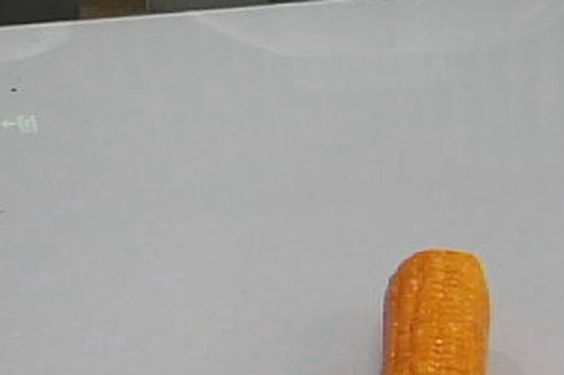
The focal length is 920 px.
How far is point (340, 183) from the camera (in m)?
0.54
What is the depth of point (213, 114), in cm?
65.3
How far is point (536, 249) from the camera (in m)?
0.46
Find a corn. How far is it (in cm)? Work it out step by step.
Pixel: (437, 295)
Edge pixels: (384, 349), (486, 351)
Span in pixels = √((486 − 384)² + (351 − 349)²) = 102 px
True span ≈ 3.8 cm
Depth = focal length × true span / span in pixels = 920 × 3.8 / 102 = 34.3 cm
